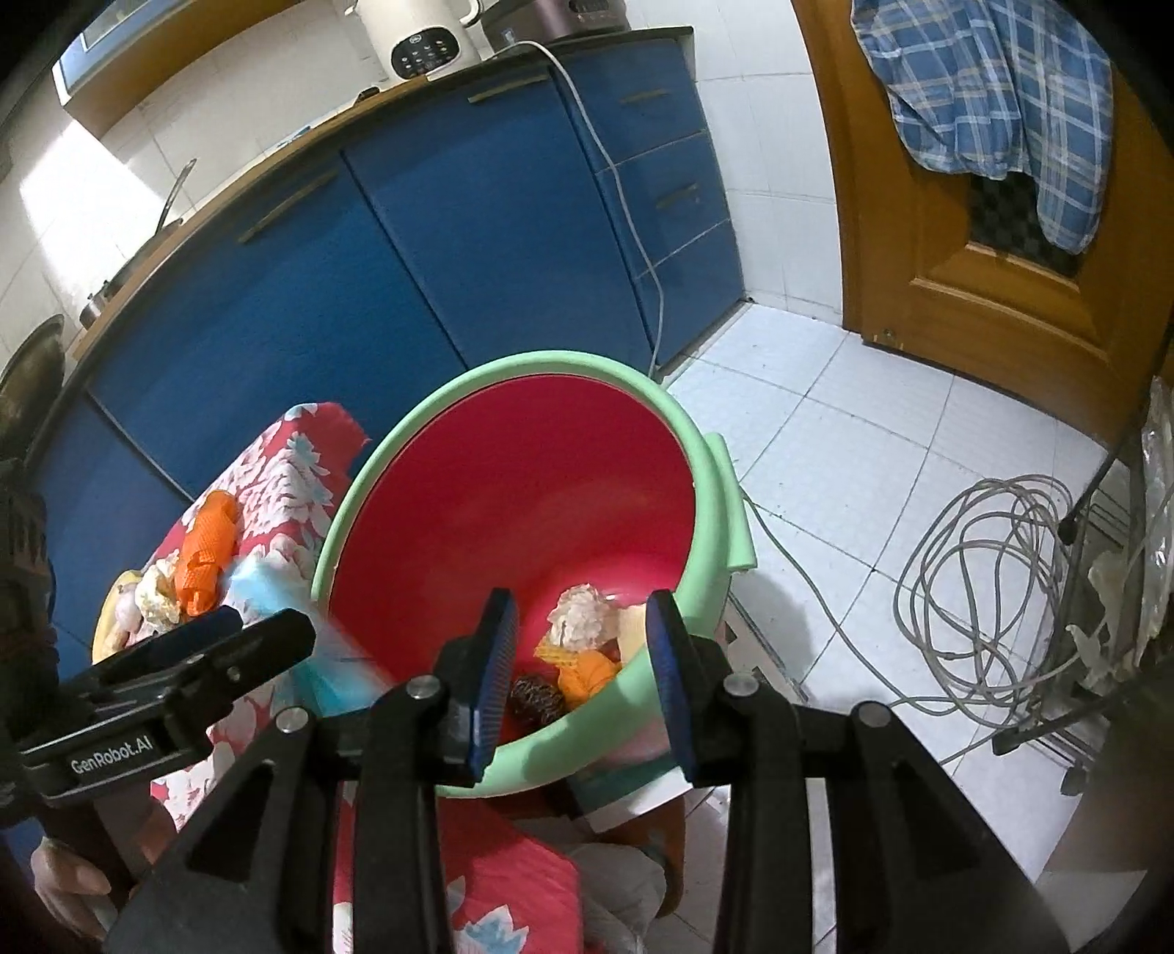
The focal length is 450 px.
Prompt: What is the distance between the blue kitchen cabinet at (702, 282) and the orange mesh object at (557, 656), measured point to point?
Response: 921 millimeters.

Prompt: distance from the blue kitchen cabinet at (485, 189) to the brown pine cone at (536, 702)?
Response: 683 millimeters.

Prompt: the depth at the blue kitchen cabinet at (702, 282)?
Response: 974 millimeters.

